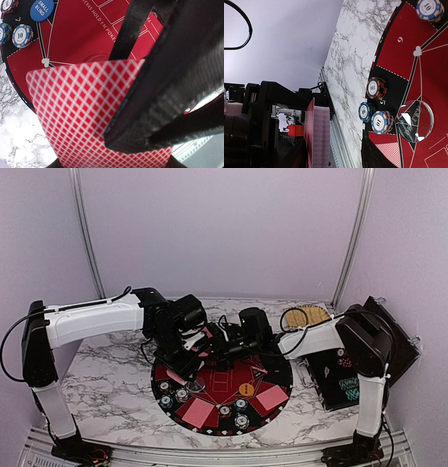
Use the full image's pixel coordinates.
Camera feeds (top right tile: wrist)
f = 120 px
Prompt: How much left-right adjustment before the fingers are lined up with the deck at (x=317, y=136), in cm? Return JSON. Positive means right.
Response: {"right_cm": -1.3}

